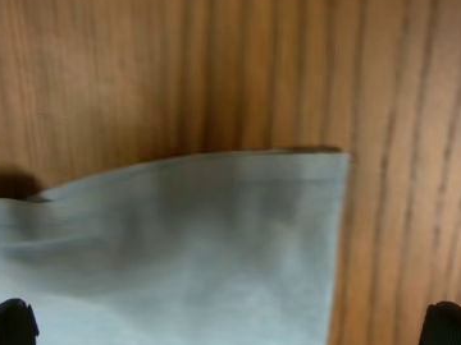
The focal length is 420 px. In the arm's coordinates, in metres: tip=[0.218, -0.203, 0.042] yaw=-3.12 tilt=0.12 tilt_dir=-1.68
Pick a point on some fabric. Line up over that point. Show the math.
Fabric: pixel (164, 257)
Going straight down, the gripper lands at: (226, 228)
Gap right in the image ≈ -0.021 m
Gap up in the image ≈ -0.012 m
Image right, in the arm's axes = (cos(yaw), sin(yaw)) = (cos(-3.12), sin(-3.12)) = (-1.000, -0.022)
Image up, in the arm's axes = (-sin(yaw), cos(yaw)) = (0.022, -1.000)
Move = gap right × image right + gap up × image up = -0.021 × (-1.000, -0.022) + (-0.012) × (0.022, -1.000) = (0.021, 0.012) m
New position = tip + move = (0.218, -0.203) + (0.021, 0.012) = (0.239, -0.191) m
Length of the move = √(0.021² + 0.012²) = 0.024 m
Already lined up (within 0.02 m)? 0.024 ≥ 0.02, so no
